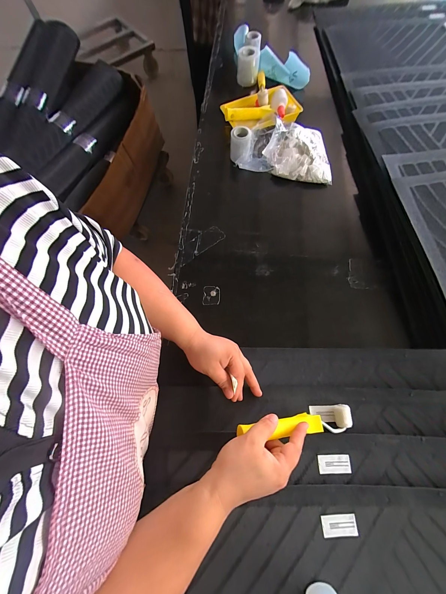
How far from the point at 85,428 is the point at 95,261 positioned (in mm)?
168

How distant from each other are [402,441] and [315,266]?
0.343 meters

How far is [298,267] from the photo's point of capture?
0.490 m

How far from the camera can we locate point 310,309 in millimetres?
450

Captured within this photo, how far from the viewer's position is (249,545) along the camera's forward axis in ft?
1.042

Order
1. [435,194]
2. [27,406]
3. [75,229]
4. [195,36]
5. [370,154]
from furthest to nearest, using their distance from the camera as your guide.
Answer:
1. [195,36]
2. [370,154]
3. [435,194]
4. [75,229]
5. [27,406]

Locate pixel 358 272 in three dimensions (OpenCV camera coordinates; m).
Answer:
(0.299, -0.053, 0.481)

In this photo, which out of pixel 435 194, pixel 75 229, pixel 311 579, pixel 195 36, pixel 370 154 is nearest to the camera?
pixel 75 229

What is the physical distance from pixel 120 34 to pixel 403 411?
2868 millimetres

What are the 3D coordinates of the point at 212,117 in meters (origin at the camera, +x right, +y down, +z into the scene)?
(-0.030, -0.519, 0.629)

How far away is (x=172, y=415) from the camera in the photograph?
1.265 feet

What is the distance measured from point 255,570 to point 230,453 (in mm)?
198

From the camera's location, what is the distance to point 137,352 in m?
0.258

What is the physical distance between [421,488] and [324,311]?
0.298m

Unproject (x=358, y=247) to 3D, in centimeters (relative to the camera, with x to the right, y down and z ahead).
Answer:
(30.9, -11.4, 49.9)

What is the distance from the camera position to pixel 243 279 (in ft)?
1.600

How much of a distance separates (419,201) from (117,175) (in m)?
1.189

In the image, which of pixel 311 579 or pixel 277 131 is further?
pixel 277 131

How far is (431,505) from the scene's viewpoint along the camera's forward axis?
32.2 cm

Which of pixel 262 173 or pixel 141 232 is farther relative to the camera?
pixel 141 232

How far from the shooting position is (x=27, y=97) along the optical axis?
984 mm

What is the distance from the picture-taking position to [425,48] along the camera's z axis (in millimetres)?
685

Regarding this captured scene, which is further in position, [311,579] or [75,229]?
[311,579]
